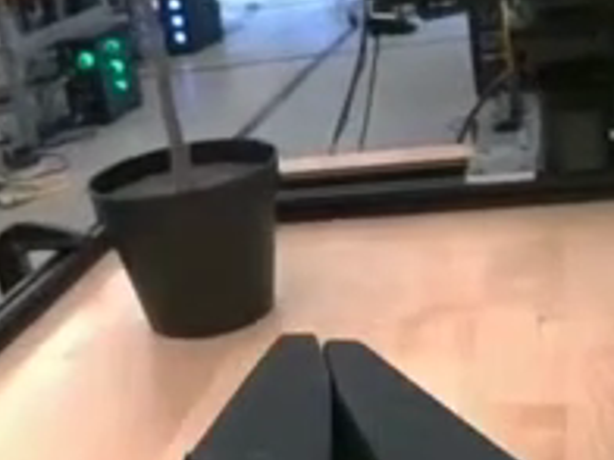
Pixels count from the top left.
the spot at column 57, row 427 or the spot at column 380, row 245 in front	the spot at column 57, row 427
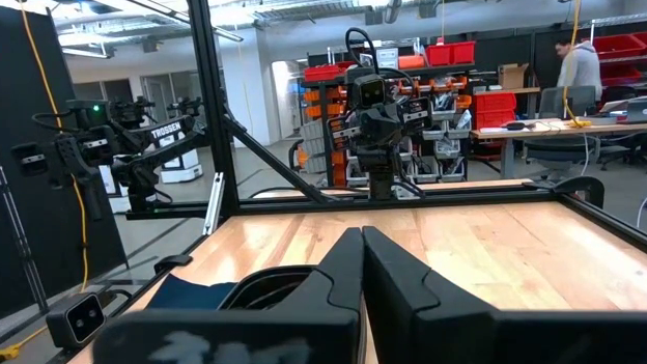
the spot at column 397, row 266 or the spot at column 243, row 54 in front	the spot at column 397, row 266
